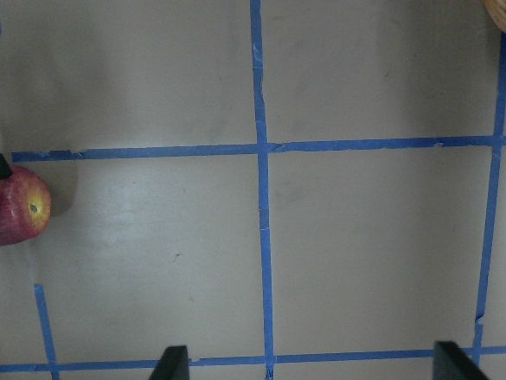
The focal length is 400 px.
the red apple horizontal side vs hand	left
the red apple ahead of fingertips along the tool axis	20 cm
